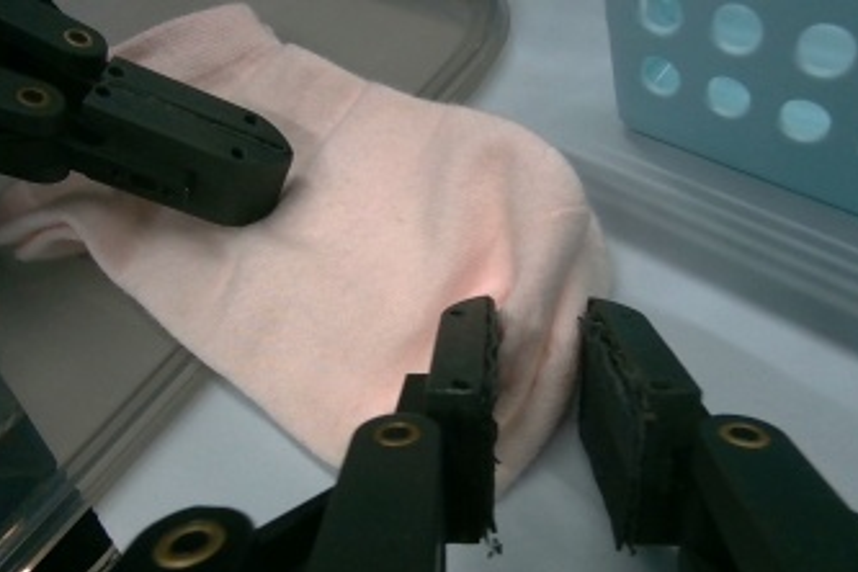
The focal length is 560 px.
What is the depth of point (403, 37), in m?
0.180
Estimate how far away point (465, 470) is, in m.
0.072
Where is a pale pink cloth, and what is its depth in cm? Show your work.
Pixel: (434, 215)
Edges: (232, 380), (416, 100)
Size in the image = sqrt((416 - 232)**2 + (380 - 100)**2) = 335 px
Actual size ~ 7.5 cm
Distance = focal length * actual size / size in the image = 560 * 7.5 / 335 = 12.5 cm
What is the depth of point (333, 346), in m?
0.109
